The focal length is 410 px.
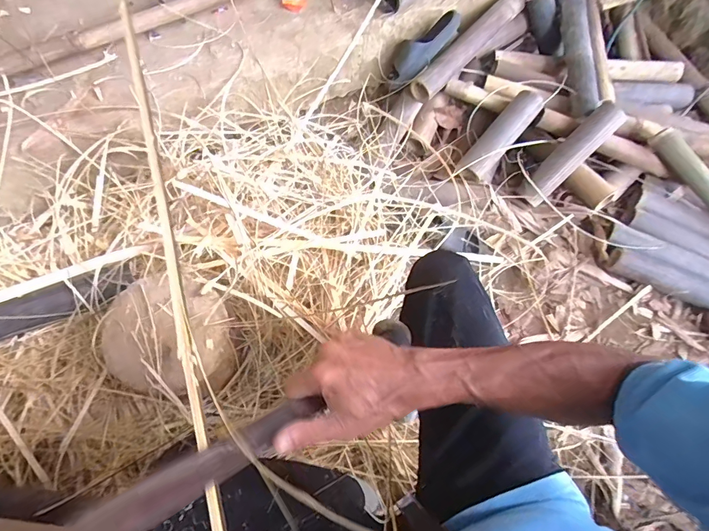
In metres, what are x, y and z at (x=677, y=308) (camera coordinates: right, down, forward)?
(0.872, 0.115, 1.093)

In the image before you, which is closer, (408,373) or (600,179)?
(408,373)

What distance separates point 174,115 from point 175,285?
79.7cm

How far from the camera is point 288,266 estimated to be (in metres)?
0.95

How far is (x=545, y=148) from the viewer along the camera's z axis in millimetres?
1178

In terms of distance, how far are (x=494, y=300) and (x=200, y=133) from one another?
2.874ft

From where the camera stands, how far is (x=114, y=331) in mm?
815

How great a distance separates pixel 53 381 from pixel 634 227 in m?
1.54

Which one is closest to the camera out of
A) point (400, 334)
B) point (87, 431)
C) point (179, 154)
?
point (400, 334)

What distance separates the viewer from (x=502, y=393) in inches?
15.06

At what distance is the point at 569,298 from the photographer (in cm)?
107.8

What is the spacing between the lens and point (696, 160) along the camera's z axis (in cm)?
116.5

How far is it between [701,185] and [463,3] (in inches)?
33.08

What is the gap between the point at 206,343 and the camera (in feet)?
2.66

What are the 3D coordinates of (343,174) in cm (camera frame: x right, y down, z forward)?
(-2.8, -24.4, 109.0)

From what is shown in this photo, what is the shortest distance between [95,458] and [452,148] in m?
1.16

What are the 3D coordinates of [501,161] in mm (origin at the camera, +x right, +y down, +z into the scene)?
(433, -306, 1195)

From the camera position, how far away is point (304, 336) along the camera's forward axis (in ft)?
2.95

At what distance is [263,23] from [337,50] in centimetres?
21.2

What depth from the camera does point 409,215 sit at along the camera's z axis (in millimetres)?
1068

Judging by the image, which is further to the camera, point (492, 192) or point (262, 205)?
point (492, 192)

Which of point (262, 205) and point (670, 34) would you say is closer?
point (262, 205)

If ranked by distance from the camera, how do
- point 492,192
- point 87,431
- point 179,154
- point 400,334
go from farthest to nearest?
point 492,192
point 179,154
point 87,431
point 400,334
